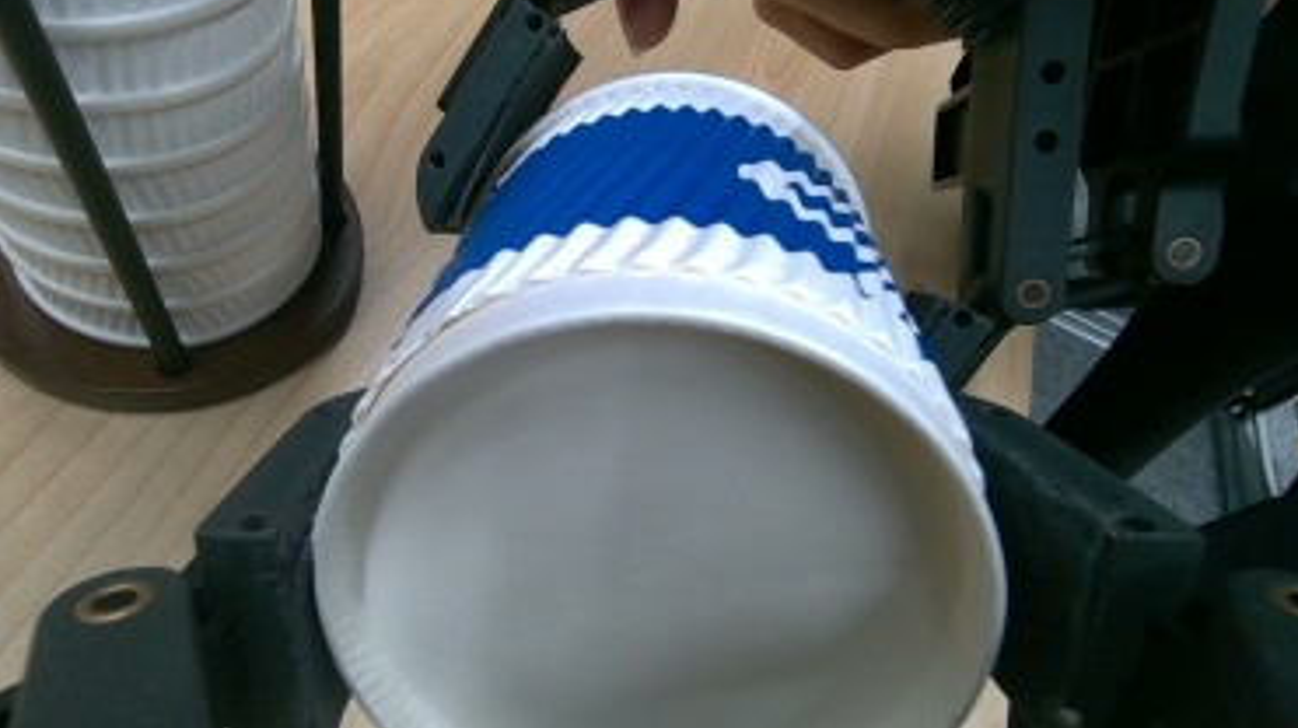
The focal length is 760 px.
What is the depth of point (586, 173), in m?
0.078
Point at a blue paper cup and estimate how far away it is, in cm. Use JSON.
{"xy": [659, 565], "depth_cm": 7.1}
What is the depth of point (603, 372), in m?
0.063
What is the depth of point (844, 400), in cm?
6.2
